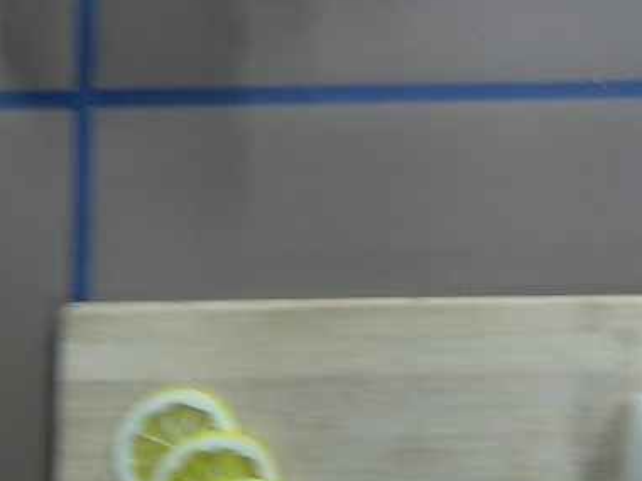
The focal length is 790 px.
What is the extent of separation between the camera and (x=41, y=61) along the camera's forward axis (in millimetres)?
413

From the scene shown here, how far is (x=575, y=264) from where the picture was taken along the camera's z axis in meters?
0.404

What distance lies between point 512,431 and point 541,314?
0.059 metres

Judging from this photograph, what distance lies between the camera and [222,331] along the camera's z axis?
0.398 m

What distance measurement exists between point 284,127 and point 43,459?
20.8 centimetres

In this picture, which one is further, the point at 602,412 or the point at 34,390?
the point at 34,390

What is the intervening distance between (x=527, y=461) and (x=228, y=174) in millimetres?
209

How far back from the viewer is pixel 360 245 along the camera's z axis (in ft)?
1.338

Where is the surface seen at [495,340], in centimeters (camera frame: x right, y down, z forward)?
(8.7, 5.0, 39.2)

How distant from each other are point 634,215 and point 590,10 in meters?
0.111

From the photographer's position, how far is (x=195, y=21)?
0.409m

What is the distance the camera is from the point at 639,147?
15.79 inches

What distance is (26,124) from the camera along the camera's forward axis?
1.358ft

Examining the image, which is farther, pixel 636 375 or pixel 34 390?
pixel 34 390

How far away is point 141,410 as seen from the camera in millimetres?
396

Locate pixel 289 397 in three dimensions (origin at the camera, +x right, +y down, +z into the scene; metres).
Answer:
(-0.015, 0.077, 0.397)

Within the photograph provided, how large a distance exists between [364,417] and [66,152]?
0.203 metres

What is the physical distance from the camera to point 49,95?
413mm

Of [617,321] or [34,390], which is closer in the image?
[617,321]

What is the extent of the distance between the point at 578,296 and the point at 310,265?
0.141 metres

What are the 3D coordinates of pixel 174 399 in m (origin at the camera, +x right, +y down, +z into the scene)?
(-0.070, 0.076, 0.394)
